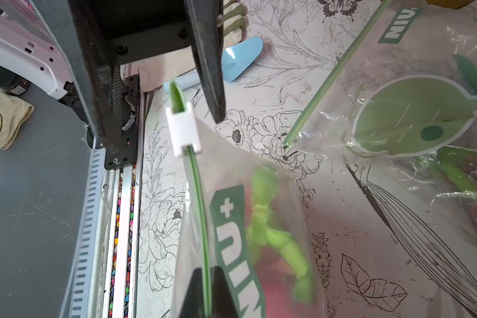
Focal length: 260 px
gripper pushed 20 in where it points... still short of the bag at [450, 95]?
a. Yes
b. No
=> b
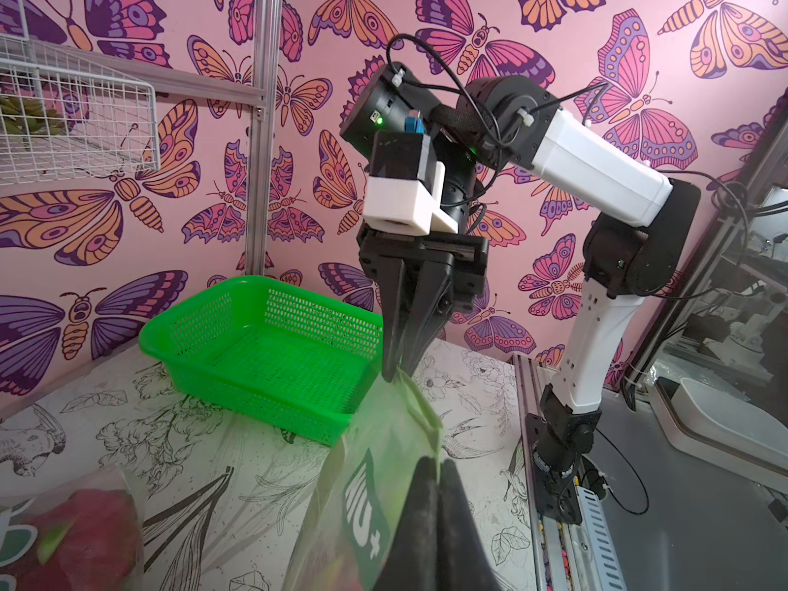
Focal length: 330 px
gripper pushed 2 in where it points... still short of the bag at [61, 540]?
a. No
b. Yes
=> b
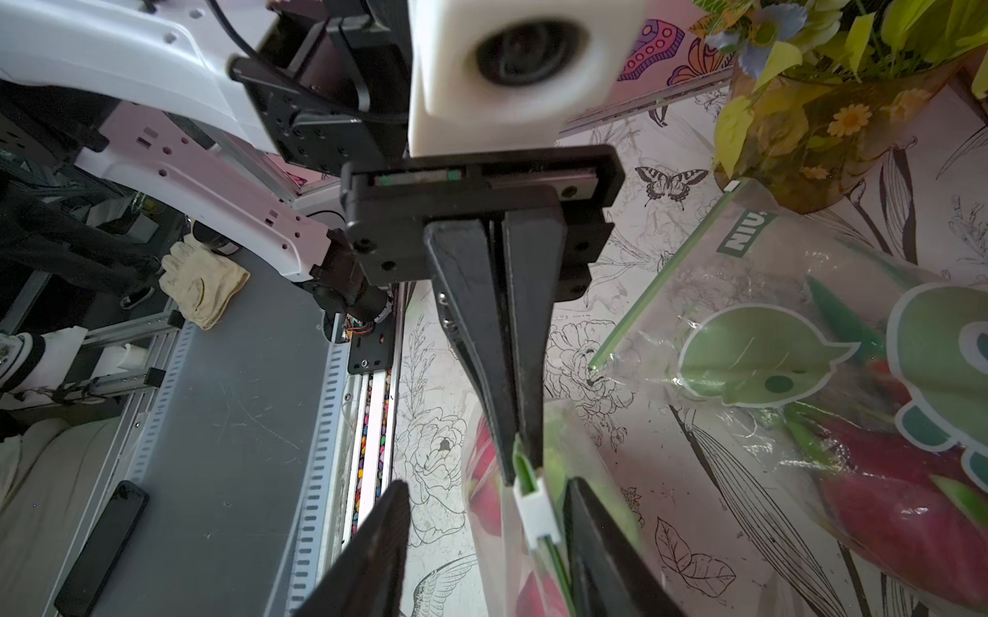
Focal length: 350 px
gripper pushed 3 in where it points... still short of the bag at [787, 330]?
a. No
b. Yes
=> b
